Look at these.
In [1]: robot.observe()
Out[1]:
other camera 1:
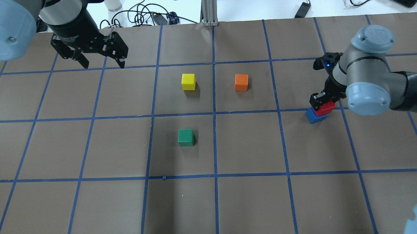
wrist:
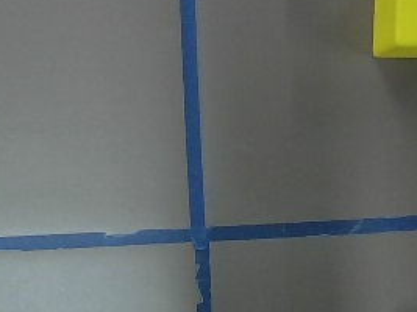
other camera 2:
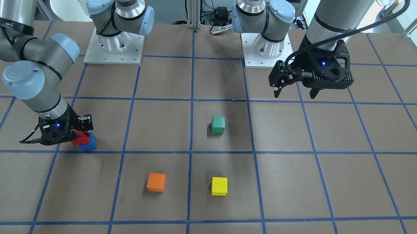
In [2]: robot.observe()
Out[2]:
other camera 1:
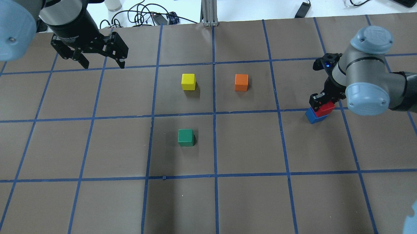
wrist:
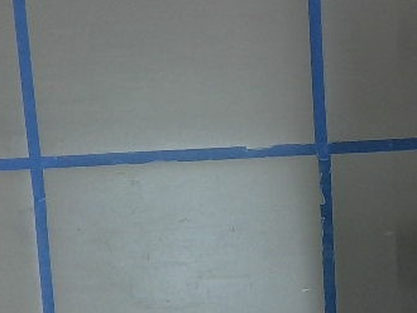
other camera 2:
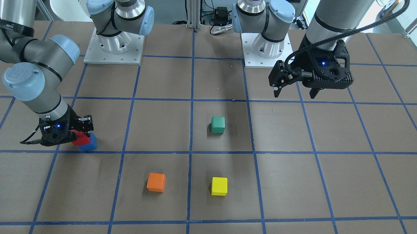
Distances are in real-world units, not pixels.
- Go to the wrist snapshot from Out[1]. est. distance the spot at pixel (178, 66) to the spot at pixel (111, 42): 5 centimetres.
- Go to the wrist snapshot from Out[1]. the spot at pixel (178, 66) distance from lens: 48 centimetres.
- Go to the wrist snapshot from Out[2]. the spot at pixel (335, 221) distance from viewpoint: 48 centimetres.
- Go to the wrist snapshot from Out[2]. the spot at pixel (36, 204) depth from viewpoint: 51 centimetres.
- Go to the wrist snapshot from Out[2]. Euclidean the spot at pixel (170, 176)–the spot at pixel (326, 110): 14 centimetres.
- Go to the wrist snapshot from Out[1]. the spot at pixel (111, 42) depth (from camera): 48 centimetres.
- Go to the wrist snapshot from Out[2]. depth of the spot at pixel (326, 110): 47 centimetres.
